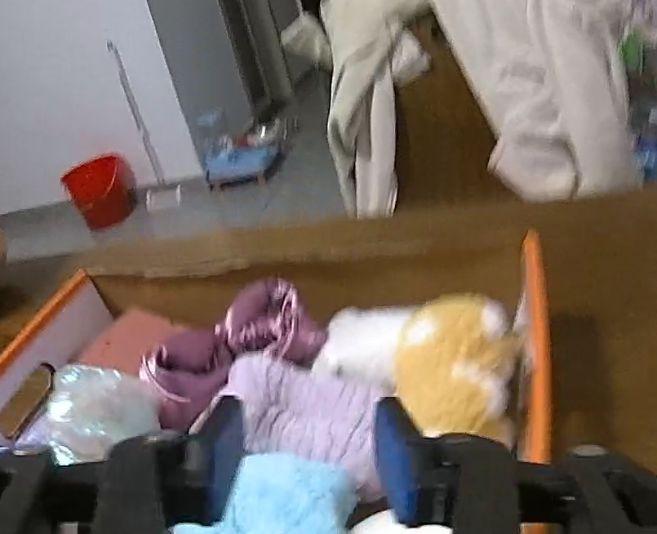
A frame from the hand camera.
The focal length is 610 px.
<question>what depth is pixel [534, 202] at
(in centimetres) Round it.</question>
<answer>I'd say 51 centimetres.</answer>
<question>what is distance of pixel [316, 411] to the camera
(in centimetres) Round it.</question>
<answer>Around 29 centimetres.</answer>
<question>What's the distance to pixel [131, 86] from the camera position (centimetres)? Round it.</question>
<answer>267 centimetres or so.</answer>
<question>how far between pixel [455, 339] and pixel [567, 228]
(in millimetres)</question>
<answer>It comes to 225 millimetres.</answer>
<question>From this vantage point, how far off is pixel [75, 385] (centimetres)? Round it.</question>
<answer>I'd say 27 centimetres.</answer>
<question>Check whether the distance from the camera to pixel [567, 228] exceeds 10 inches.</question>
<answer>Yes.</answer>
